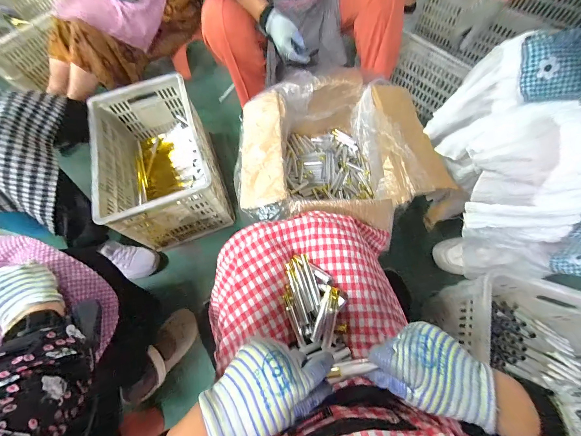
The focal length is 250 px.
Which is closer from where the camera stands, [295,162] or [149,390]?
[149,390]

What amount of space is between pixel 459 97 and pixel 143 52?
1.117m

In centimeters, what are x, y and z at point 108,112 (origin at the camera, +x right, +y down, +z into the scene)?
(-61.6, -35.7, 85.5)

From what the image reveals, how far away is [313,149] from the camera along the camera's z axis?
35.33 inches

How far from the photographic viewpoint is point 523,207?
0.480 metres

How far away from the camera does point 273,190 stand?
598mm

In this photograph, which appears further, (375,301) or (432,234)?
(432,234)

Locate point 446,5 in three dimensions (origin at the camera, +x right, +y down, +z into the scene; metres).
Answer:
(0.578, -0.784, 0.936)

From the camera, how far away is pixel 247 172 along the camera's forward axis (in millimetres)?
645

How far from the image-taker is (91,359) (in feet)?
1.076

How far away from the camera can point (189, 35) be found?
106.7 centimetres

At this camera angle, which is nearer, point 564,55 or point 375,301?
point 375,301

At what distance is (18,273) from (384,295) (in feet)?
1.832

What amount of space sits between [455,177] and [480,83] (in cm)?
22.3

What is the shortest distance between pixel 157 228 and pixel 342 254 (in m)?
0.611

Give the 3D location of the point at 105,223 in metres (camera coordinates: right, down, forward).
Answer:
(-0.462, 0.014, 0.631)

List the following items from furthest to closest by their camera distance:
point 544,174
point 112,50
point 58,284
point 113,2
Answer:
point 112,50, point 113,2, point 544,174, point 58,284

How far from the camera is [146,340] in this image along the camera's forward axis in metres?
0.637

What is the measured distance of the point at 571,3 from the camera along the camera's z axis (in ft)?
1.916

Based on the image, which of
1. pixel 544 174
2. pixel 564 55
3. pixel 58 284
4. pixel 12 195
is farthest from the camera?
pixel 12 195

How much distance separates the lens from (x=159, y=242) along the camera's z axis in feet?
2.703

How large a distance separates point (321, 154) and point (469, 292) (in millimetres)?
604

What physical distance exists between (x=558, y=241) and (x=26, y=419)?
84.9 centimetres
